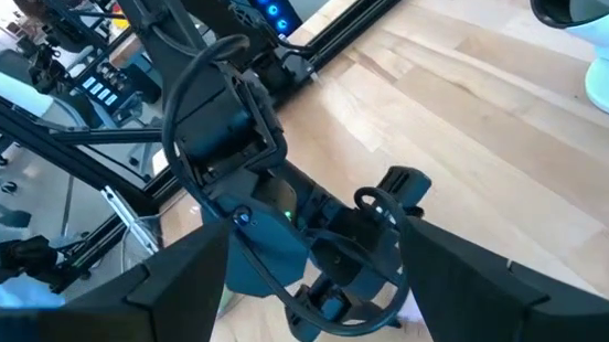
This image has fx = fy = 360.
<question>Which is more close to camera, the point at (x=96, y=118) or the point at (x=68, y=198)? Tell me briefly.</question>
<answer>It's the point at (x=96, y=118).</answer>
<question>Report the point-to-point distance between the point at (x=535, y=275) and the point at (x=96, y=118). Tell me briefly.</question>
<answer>The distance is about 2.25m.</answer>
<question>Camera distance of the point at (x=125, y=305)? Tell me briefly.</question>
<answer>0.06m or so.</answer>
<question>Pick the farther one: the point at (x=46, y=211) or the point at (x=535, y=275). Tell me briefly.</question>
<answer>Farther: the point at (x=46, y=211)</answer>
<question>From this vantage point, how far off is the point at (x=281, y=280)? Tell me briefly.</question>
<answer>It's 0.23m away.</answer>
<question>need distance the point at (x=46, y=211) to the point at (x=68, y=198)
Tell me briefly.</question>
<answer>Around 0.35m, point to point.</answer>
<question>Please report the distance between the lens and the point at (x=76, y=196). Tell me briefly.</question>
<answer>I'd estimate 3.01m.</answer>
